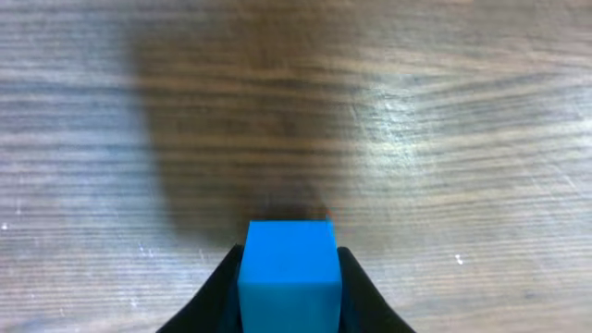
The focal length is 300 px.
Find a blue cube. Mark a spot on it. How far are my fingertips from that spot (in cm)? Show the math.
Where the fingertips would meet: pixel (295, 262), depth: about 9.9 cm
Blue cube: pixel (290, 271), depth: about 7.8 cm
Forward = object depth - fingertip depth = 7.8 - 9.9 = -2.1 cm
Right of the fingertips: about -0.1 cm
Down from the fingertips: about -0.4 cm
Total distance = sqrt(forward^2 + right^2 + down^2) = sqrt((-2.1)^2 + (-0.1)^2 + (-0.4)^2) = 2.1 cm
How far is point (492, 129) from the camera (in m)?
0.089
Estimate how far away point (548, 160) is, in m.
0.095
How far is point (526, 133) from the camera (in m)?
0.090
